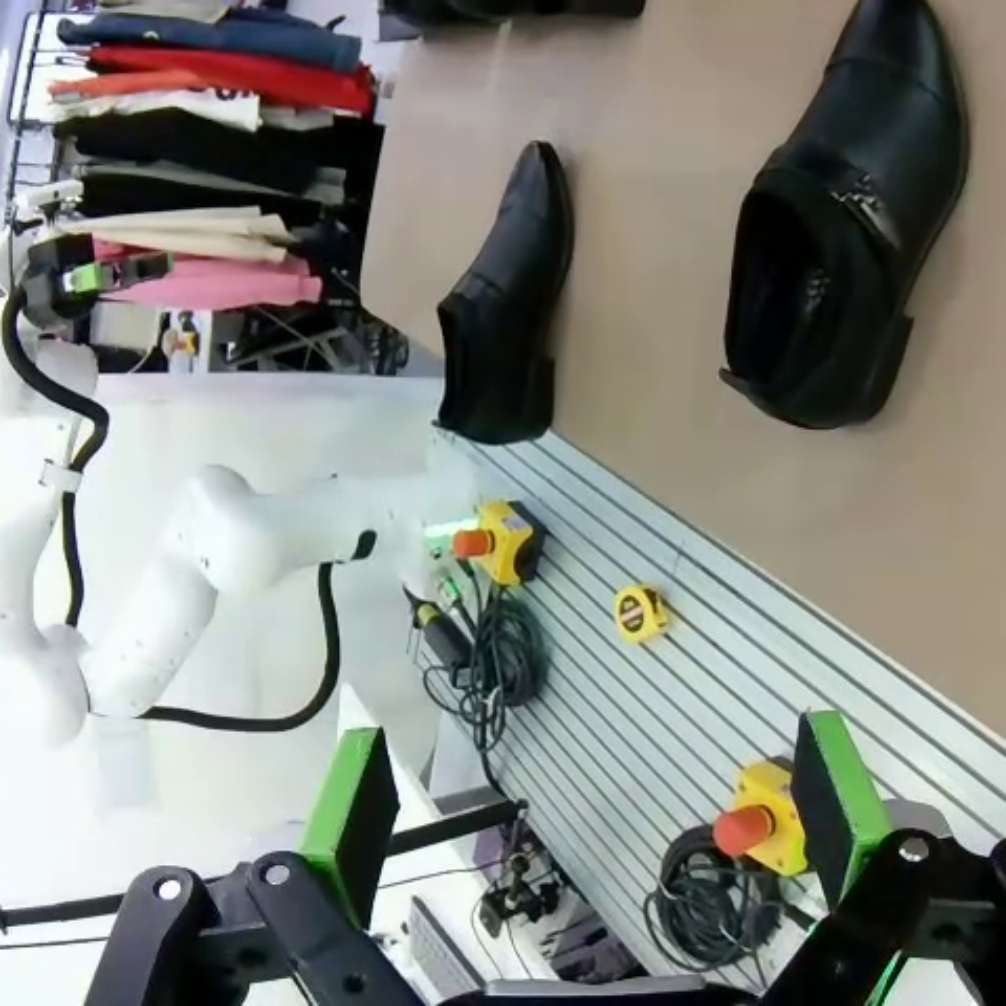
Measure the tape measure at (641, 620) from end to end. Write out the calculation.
Real span ≈ 5.9 cm
Edge pixels: (641, 585), (641, 642)
Apparent span = 642 − 585 = 57 px
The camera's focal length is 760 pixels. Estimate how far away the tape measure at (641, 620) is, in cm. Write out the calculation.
Depth = focal length × real span ÷ apparent span = 760 × 5.9 ÷ 57 = 78.7 cm
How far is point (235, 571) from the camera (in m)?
0.845
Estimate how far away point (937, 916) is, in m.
0.086
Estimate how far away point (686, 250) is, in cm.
53.2
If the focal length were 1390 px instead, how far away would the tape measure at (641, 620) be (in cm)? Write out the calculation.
Depth = focal length × real span ÷ apparent span = 1390 × 5.9 ÷ 57 = 143.9 cm
